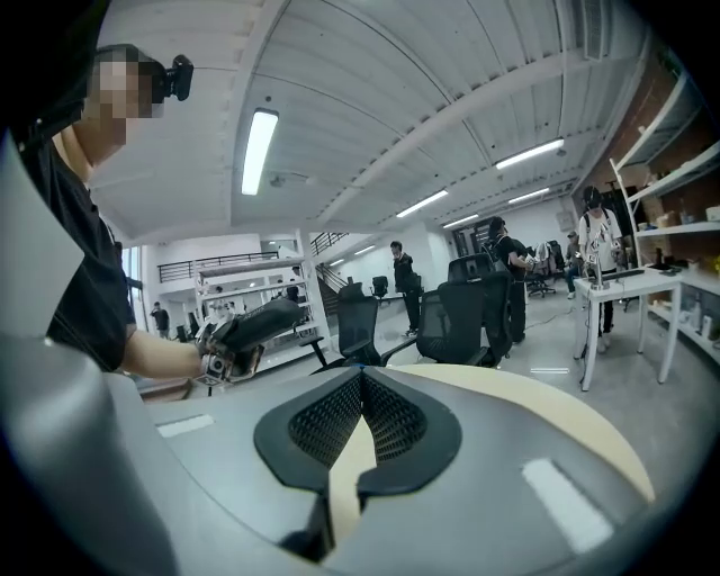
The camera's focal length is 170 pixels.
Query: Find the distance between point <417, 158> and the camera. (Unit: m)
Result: 2.26 m
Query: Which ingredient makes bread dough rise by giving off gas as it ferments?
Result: Yeast makes bread dough rise.
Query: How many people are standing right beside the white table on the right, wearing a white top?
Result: There is one person in a white top by that table.
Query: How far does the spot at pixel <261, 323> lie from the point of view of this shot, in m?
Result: 0.27 m
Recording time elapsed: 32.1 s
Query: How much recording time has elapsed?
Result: The elapsed recording time is 32.1 s.
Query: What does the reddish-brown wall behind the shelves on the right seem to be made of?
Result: It seems to be made of brick.
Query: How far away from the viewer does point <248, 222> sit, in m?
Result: 2.90 m
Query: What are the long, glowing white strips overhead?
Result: They are ceiling lights.
